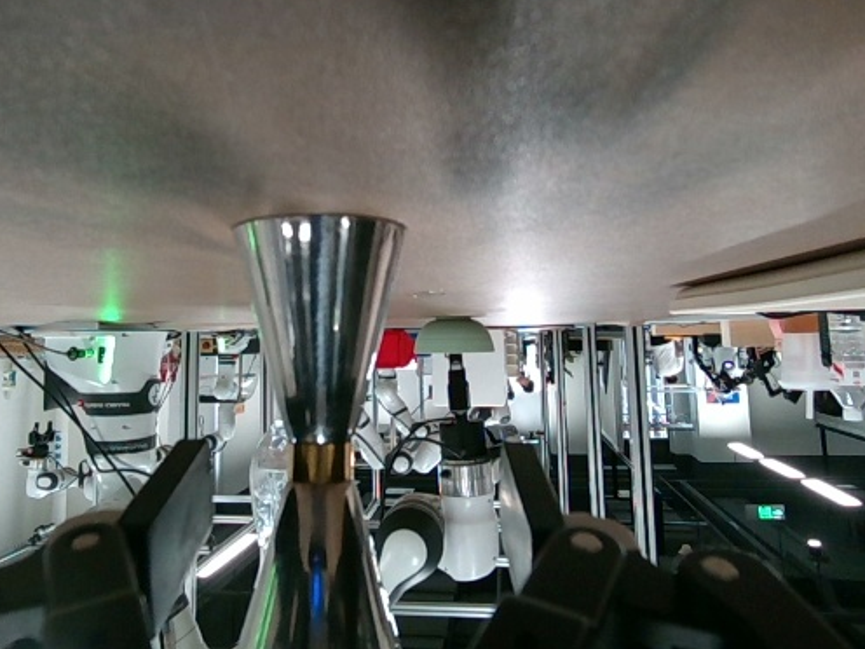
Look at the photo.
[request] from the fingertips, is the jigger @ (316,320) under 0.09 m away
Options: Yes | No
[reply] Yes
